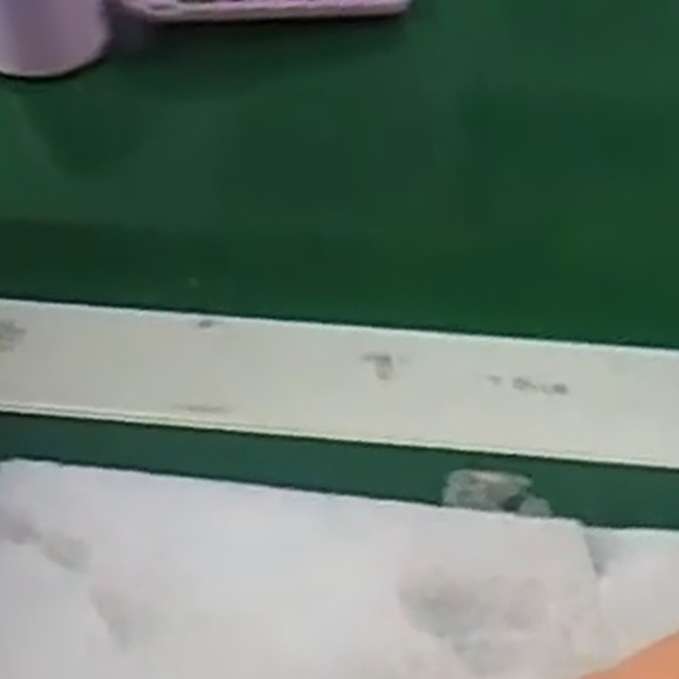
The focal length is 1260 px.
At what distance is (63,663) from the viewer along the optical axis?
1.095 ft

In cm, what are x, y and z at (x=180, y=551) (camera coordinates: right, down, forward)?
(-4.4, 5.9, 35.1)

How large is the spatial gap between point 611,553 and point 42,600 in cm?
15.7

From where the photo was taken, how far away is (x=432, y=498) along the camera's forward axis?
1.208ft

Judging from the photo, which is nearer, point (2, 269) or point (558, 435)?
point (558, 435)

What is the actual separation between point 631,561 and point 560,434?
5.1 cm

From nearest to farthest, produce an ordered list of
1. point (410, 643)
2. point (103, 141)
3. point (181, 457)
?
point (410, 643), point (181, 457), point (103, 141)

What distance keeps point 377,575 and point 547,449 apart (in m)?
0.069

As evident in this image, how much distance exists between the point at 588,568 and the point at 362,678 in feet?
0.226

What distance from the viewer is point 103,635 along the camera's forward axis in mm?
337

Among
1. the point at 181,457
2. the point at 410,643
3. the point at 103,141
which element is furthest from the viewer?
the point at 103,141

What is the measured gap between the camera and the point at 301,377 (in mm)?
395

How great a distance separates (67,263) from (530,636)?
1.066 feet

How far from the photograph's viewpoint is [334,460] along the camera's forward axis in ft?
1.227

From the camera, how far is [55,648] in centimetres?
33.6

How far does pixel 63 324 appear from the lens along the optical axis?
414 mm

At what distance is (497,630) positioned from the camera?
33.7 cm

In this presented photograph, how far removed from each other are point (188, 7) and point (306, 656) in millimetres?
249

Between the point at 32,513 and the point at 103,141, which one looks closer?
the point at 32,513

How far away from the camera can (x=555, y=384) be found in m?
0.391

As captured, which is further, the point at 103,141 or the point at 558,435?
the point at 103,141

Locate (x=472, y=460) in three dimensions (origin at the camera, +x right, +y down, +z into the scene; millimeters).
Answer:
(40, 36, 376)

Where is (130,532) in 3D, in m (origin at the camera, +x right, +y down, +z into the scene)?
(-0.059, 0.054, 0.355)
